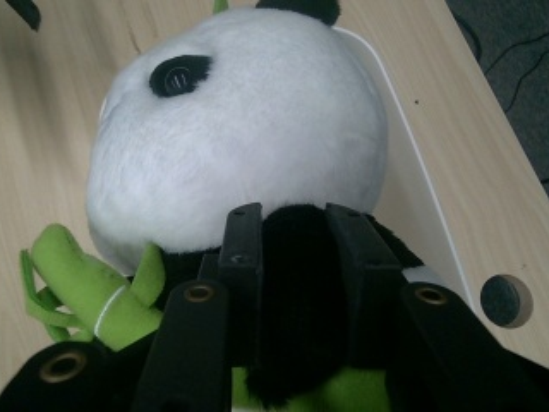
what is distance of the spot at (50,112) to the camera 376 millimetres
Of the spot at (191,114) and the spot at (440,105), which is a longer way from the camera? the spot at (440,105)
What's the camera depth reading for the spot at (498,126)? 398 millimetres
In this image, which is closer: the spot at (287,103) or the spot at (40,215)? the spot at (287,103)
